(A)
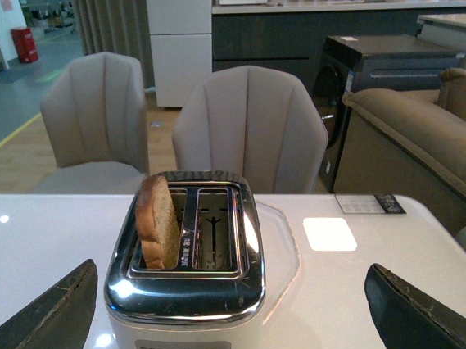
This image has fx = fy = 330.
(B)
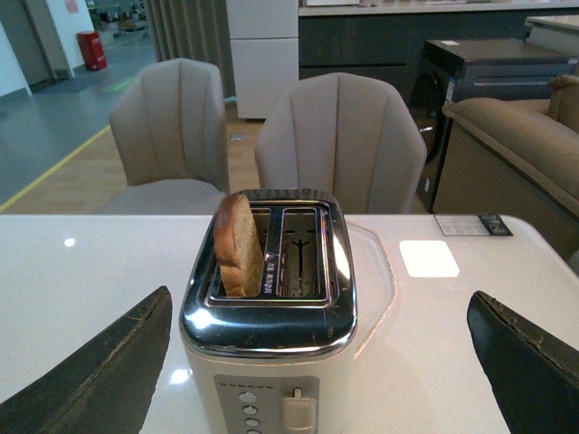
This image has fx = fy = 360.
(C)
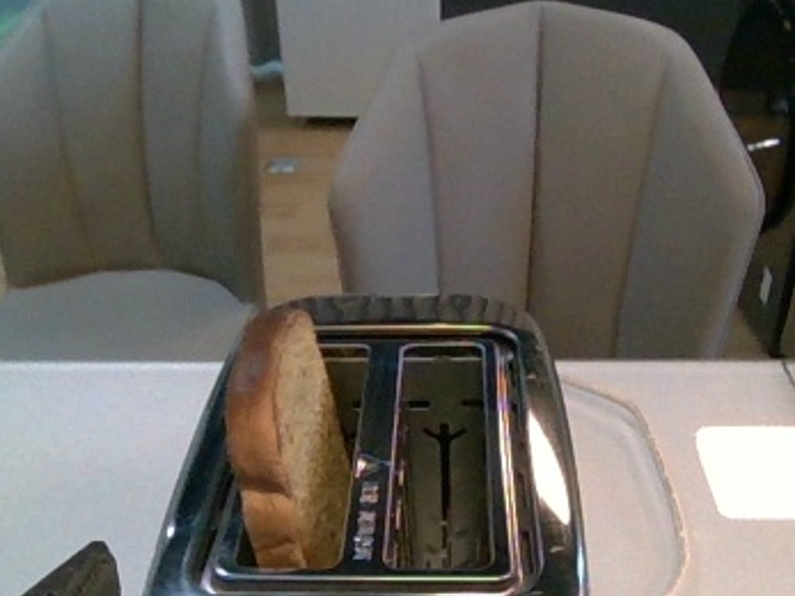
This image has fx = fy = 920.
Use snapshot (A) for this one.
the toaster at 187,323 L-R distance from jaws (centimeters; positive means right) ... -2.2
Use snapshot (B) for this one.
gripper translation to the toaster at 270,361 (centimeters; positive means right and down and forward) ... -2.2, +15.7, +10.5
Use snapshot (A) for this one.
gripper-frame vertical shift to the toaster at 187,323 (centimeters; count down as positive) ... +15.2
